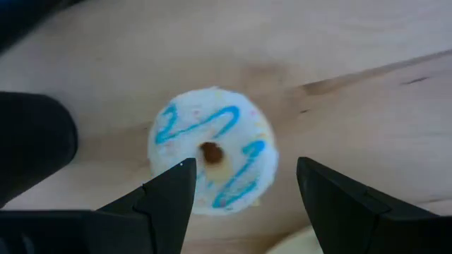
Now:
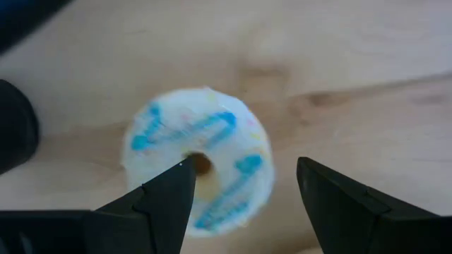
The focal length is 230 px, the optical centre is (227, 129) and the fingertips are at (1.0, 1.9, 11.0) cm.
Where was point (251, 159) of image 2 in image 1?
[255, 144]
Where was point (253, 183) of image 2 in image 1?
[259, 165]
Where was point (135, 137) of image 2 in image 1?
[157, 134]
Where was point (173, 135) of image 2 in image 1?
[188, 129]
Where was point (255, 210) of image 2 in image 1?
[264, 188]
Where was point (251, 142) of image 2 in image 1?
[255, 130]
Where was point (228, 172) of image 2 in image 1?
[237, 157]
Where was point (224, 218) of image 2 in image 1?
[237, 197]
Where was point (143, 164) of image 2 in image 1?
[165, 156]
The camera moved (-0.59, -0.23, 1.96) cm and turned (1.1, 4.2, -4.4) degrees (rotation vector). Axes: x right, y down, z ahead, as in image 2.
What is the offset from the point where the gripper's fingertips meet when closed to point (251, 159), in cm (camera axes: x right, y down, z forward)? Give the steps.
Match in image 1: (255, 144)
Lens distortion: small
Without the rotation = (255, 144) rotated by (-1.1, -4.2, 4.4) degrees = (237, 150)
Shift in x = 237 − 251 = -14 px
Pixels from centre = 237 − 227 = 10 px
Depth = (focal length × move right − pixels from centre × move ahead) ÷ shift = (230 × (-0.59) − 10 × 1.96) ÷ (-14) = (-135.7 − 19.6) ÷ (-14) = -155.3 ÷ (-14) = 11.1 cm
Right of the camera = (x − centre x) × depth ÷ focal length = (251 − 227) × 11.1 ÷ 230 = 1.2 cm
Down from the camera = (y − centre y) × depth ÷ focal length = (159 − 129) × 11.1 ÷ 230 = 1.4 cm
Offset = (right, down, depth) − fingertips = (1.2, 1.4, 11.1) − (1.0, 1.9, 11.0) = (0.2, -0.5, 0.1) cm
Is that point where the fingertips would close? yes
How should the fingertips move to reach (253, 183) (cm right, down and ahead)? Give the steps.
Match in image 1: (259, 165)
Lens distortion: small
Without the rotation = (259, 165) rotated by (-1.1, -4.2, 4.4) degrees = (239, 171)
Shift in x = 239 − 253 = -14 px
Pixels from centre = 239 − 227 = 12 px
Depth = (focal length × move right − pixels from centre × move ahead) ÷ shift = (230 × (-0.59) − 12 × 1.96) ÷ (-14) = (-135.7 − 23.52) ÷ (-14) = -159.22 ÷ (-14) = 11.4 cm
Right of the camera = (x − centre x) × depth ÷ focal length = (253 − 227) × 11.4 ÷ 230 = 1.3 cm
Down from the camera = (y − centre y) × depth ÷ focal length = (183 − 129) × 11.4 ÷ 230 = 2.7 cm
Offset = (right, down, depth) − fingertips = (1.3, 2.7, 11.4) − (1.0, 1.9, 11.0) = (0.3, 0.8, 0.4) cm
Is that point where the fingertips would close? yes
